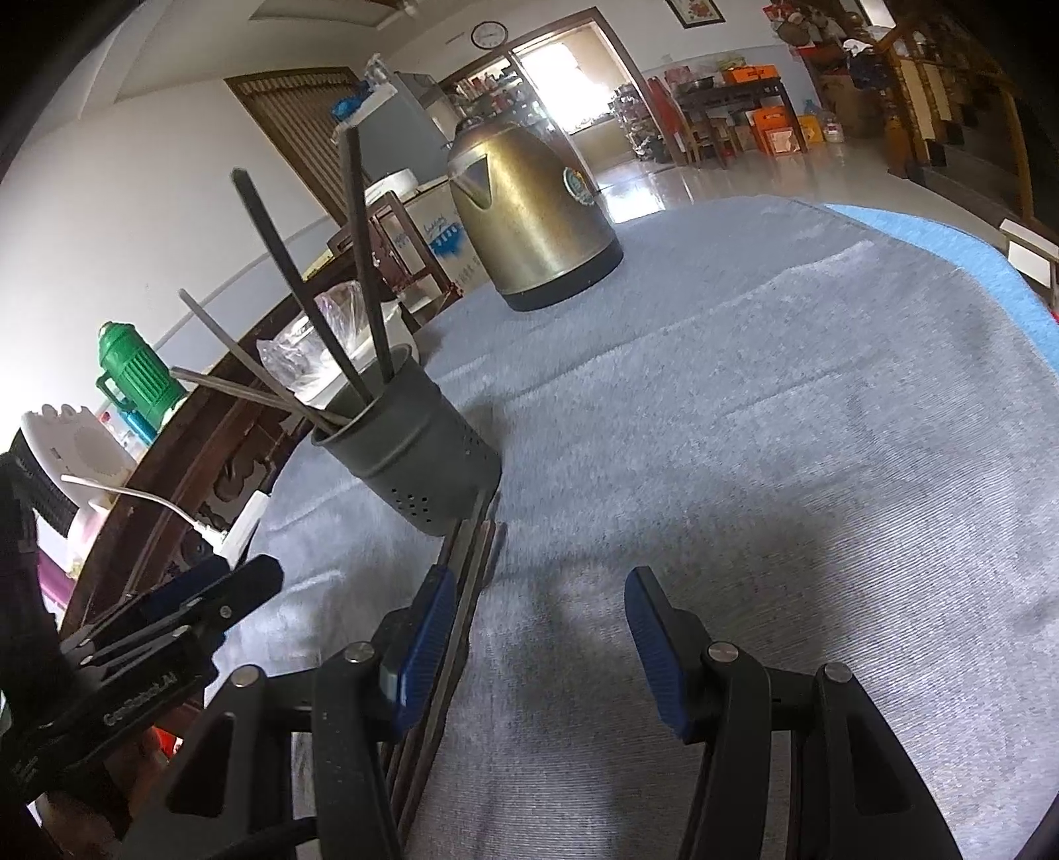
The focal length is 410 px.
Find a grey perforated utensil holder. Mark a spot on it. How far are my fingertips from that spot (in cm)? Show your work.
Where the fingertips would meet: at (539, 579), depth: about 12.9 cm
Grey perforated utensil holder: at (410, 446), depth: about 21.4 cm
Ahead = object depth - fingertip depth = 21.4 - 12.9 = 8.5 cm
Right of the fingertips: about -7.0 cm
Down from the fingertips: about -4.8 cm
Total distance = sqrt(ahead^2 + right^2 + down^2) = sqrt(8.5^2 + (-7.0)^2 + (-4.8)^2) = 12.0 cm
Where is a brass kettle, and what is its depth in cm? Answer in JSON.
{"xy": [542, 237], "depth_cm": 36.7}
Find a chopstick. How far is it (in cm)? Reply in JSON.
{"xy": [266, 222], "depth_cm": 9.7}
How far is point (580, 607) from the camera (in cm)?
17.8
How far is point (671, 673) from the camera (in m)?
0.07
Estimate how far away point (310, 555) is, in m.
0.34
